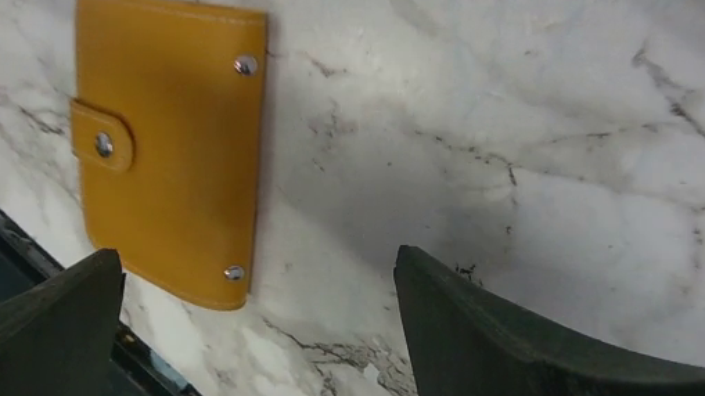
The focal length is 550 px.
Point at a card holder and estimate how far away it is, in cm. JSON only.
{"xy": [166, 108], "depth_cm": 18.1}
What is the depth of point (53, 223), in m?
0.266
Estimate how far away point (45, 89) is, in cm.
23.8
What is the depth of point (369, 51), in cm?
15.3
